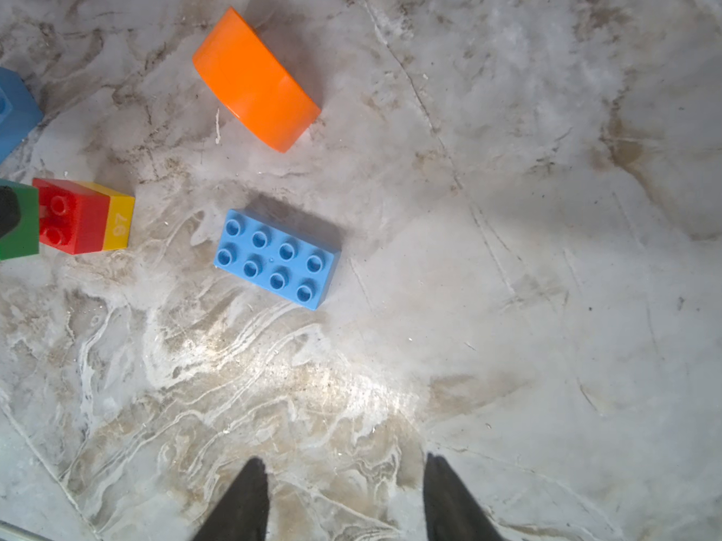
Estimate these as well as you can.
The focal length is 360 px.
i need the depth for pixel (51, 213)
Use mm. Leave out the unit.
193
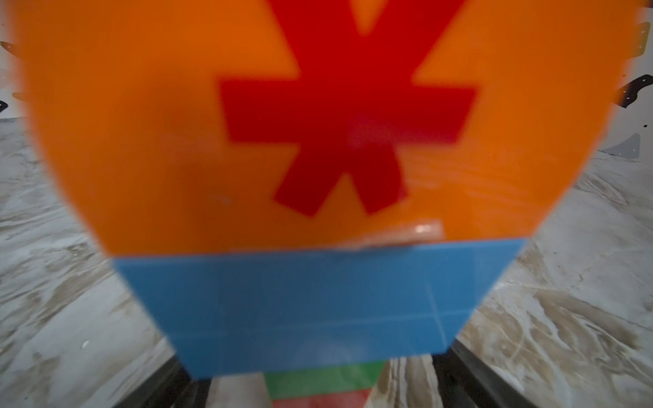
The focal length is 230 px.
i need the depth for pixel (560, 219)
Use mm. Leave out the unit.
204
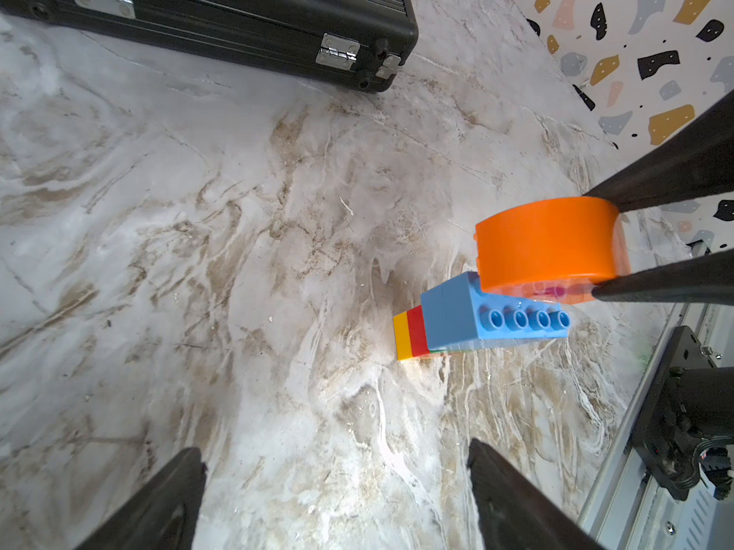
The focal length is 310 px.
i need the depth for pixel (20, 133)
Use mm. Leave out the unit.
167
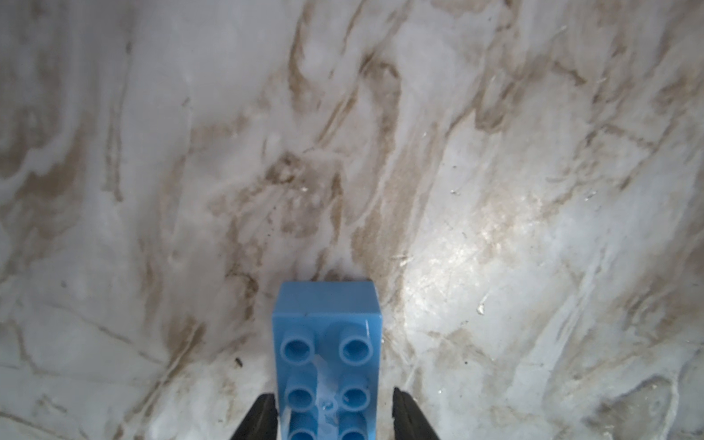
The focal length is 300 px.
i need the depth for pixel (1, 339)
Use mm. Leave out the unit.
99
